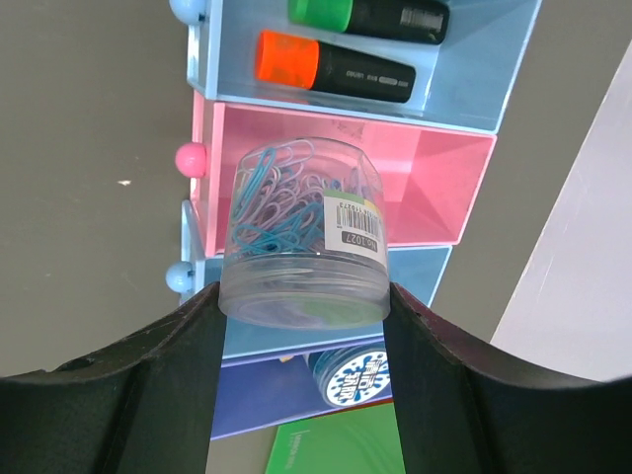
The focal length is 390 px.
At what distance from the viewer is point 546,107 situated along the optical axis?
0.33 meters

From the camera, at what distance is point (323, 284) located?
110mm

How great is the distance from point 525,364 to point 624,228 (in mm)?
356

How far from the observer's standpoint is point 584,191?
0.37 m

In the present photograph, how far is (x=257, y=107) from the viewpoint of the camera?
0.560ft

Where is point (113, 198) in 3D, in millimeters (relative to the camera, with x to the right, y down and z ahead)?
(-124, -25, 235)

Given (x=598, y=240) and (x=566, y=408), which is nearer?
(x=566, y=408)

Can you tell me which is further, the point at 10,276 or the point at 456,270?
the point at 456,270

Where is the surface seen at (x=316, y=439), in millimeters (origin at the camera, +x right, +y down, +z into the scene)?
(1, 218, 420)

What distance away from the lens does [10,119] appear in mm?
198

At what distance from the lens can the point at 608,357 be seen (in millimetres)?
359

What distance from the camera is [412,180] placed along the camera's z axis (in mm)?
297

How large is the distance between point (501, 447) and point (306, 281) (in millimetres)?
62

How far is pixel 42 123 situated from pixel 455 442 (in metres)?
0.24

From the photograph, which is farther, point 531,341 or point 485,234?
point 531,341

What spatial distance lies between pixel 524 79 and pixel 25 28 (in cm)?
33.3

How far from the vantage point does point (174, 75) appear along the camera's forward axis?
0.707 feet

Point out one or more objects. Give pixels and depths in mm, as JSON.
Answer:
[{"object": "pink translucent tray", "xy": [438, 183], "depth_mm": 271}]
